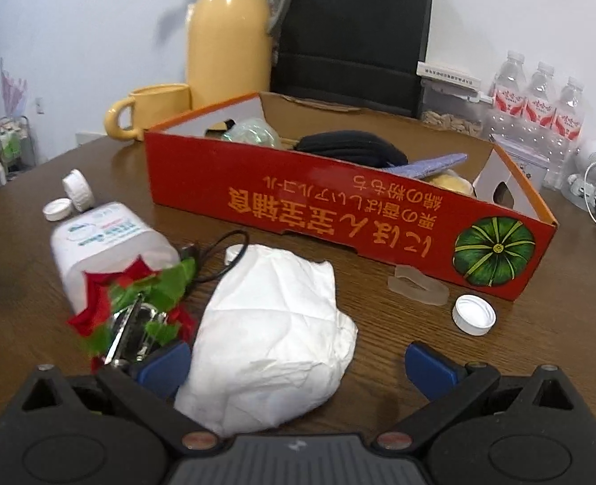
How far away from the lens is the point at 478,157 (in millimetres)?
369

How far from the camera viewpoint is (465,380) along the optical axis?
0.248 ft

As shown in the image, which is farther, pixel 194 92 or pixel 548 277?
pixel 194 92

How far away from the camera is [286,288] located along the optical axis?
153mm

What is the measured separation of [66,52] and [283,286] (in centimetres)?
141.6

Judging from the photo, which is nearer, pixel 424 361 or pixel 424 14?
pixel 424 361

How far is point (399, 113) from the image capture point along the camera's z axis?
0.500 meters

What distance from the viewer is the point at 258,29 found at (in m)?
0.427

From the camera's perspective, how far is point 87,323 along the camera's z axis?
11.9cm

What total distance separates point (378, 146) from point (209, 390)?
200mm

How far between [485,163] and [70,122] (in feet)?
4.725

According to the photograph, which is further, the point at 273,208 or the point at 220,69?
the point at 220,69

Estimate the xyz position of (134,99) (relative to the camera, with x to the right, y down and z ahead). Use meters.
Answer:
(-0.240, -0.214, 0.415)

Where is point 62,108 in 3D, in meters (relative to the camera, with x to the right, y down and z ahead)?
(-0.992, -0.587, 1.065)

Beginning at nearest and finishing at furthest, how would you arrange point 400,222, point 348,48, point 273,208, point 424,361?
1. point 424,361
2. point 400,222
3. point 273,208
4. point 348,48

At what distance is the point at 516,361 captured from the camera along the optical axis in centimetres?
16.7

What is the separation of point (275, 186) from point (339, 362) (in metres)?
0.139

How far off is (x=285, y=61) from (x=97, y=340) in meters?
0.570

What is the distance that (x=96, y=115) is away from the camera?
99.3cm

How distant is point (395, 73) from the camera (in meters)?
0.472

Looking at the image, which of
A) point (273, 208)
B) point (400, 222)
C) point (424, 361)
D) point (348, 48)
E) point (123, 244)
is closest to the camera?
point (424, 361)

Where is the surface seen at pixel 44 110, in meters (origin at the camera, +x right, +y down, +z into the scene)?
(-1.184, -0.643, 1.134)

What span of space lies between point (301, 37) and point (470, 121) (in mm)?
324
